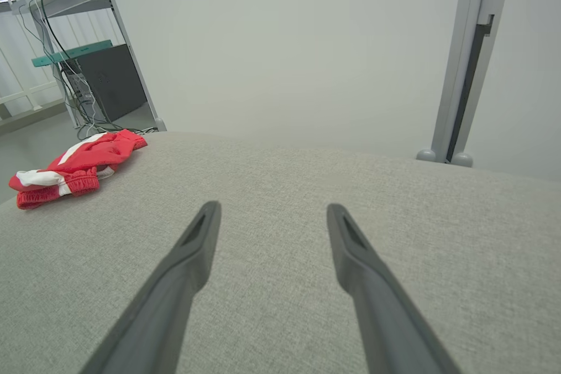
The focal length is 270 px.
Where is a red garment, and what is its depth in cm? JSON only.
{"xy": [88, 164], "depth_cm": 37.8}
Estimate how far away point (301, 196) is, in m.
0.304
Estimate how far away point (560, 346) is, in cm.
14.9
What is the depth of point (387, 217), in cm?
25.7
